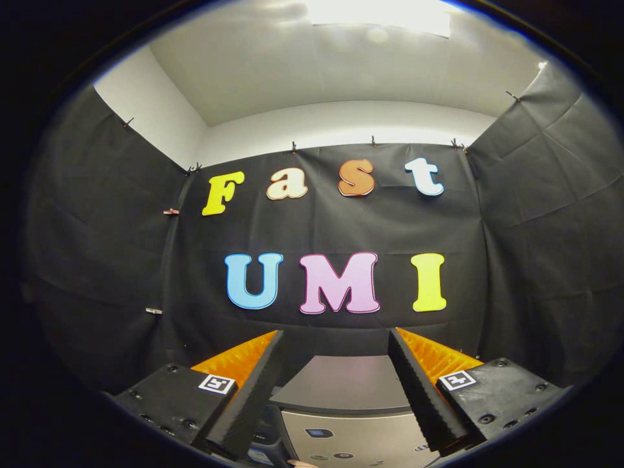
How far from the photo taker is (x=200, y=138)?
189.5cm

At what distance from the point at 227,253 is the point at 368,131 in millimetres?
1348

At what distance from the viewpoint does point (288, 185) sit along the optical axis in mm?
827

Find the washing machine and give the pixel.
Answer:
(342, 383)

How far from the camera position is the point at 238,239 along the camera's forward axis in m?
0.769

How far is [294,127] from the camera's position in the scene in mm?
1550

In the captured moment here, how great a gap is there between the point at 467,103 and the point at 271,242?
2493mm

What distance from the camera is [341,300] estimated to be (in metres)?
0.612

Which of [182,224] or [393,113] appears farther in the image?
[393,113]

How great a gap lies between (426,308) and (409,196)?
456 millimetres

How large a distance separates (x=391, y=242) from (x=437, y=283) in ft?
0.723

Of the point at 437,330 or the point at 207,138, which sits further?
the point at 207,138

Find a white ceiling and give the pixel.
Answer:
(332,78)

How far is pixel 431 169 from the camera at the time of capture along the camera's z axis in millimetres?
738

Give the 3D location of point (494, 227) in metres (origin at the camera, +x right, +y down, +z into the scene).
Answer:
(0.681, -0.037, 0.583)

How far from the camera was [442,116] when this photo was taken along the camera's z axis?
4.485ft

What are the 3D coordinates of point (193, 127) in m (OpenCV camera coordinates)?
(-1.333, -1.324, 1.771)

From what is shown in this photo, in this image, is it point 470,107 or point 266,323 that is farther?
point 470,107

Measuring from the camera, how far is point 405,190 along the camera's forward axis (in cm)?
72.6
